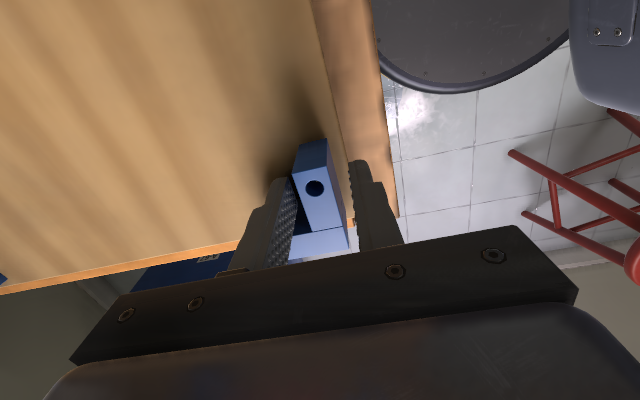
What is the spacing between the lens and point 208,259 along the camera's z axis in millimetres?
1026

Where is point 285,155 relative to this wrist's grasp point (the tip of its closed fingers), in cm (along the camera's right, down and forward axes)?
(-2.3, -1.9, 1.3)

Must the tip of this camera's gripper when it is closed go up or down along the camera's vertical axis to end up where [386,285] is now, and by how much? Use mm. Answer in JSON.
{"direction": "down", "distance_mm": 28}

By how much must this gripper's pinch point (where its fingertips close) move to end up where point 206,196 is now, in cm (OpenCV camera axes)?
(-8.1, 0.7, 3.1)

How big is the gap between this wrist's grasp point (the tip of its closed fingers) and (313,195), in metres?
0.02

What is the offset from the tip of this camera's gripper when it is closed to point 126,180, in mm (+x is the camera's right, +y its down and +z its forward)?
(-133, -4, 26)

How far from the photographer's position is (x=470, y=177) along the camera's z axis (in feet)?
3.35

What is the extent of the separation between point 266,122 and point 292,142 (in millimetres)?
19

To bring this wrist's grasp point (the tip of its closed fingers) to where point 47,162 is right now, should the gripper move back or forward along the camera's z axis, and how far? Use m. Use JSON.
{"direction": "forward", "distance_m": 0.020}

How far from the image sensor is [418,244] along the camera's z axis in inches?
2.56

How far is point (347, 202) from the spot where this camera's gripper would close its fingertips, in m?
0.04

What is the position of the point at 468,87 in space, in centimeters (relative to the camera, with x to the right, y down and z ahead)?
(34.6, -26.2, 61.8)

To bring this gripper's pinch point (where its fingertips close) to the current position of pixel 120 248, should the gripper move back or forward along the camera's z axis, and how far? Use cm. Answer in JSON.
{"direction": "forward", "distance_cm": 6.0}

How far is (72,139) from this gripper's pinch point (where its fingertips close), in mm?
160

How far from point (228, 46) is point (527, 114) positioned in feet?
3.54

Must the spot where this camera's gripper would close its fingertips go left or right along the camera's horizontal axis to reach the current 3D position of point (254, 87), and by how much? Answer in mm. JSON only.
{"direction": "left", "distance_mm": 37}

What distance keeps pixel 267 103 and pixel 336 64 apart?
0.05 m

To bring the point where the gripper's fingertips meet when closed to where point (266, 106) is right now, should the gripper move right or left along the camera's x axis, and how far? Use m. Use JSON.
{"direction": "left", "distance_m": 0.032}

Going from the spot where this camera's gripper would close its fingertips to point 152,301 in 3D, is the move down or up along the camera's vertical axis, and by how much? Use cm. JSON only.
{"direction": "down", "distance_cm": 3.7}

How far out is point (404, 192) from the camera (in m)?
1.06
